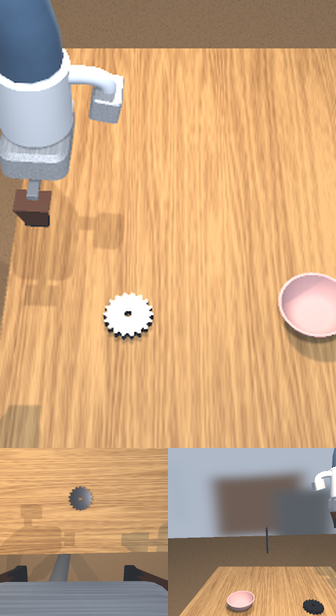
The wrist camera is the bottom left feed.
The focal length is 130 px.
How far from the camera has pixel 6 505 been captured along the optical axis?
30.4cm

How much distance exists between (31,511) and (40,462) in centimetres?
11.5

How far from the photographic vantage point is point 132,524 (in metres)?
0.33

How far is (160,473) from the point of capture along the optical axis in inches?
12.04

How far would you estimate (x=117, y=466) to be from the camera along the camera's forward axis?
0.30 m

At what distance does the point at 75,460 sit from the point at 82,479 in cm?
4.4

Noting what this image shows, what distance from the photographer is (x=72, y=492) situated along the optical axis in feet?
0.97

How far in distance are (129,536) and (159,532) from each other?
0.08m

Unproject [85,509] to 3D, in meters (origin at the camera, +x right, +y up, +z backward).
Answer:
(0.002, 0.054, -0.306)

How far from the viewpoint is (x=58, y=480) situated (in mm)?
297

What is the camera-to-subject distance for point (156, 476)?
0.31 m

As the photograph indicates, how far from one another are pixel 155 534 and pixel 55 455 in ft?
1.01

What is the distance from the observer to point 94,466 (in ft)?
0.97

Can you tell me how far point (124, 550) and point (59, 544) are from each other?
6.73 inches

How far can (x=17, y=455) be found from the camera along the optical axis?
0.28 m

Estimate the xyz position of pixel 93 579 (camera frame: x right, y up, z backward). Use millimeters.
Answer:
(91, -467, -1283)

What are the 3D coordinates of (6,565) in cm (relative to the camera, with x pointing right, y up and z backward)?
(-75.2, -32.6, -120.9)

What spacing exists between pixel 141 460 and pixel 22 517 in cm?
30.9
